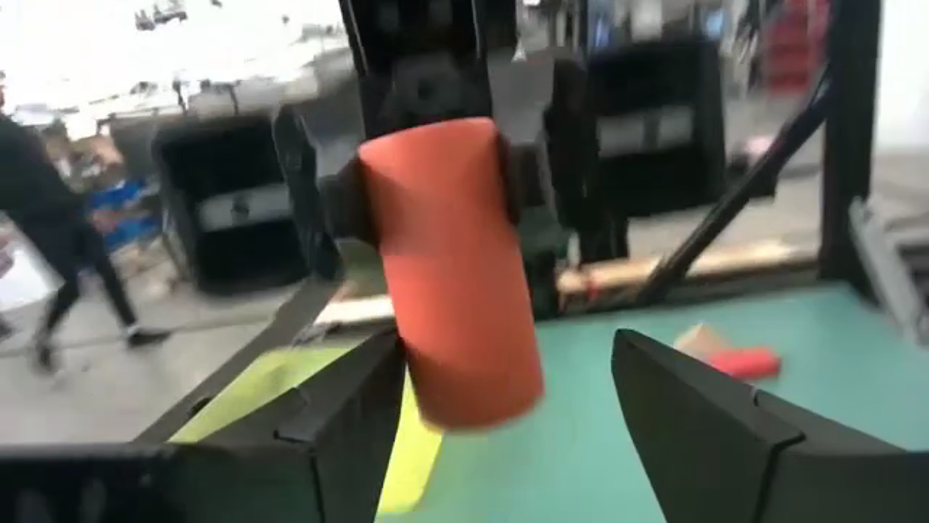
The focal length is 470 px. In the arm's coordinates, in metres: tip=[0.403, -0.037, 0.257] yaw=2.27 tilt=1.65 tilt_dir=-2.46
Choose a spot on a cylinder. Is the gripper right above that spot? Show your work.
Cylinder: pixel (450, 278)
Where the gripper would land: (512, 347)
Gap right in the picture ≈ -0.010 m
Gap up in the picture ≈ -0.010 m (measured parallel to the ground, though from here the point appears above the landing spot)
Picture right, in the arm's axes = (cos(yaw), sin(yaw)) = (cos(2.27), sin(2.27)) = (-0.644, 0.765)
Picture up, in the arm's axes = (-sin(yaw), cos(yaw)) = (-0.765, -0.644)
Move = gap right × picture right + gap up × picture up = -0.010 × (-0.644, 0.765) + (-0.010) × (-0.765, -0.644) = (0.014, -0.001) m
Target = tip + move = (0.403, -0.037) + (0.014, -0.001) = (0.417, -0.038) m
Length of the move = √(0.014² + (-0.001)²) = 0.014 m
Lined up (within 0.02 m)? 0.014 < 0.02, so yes
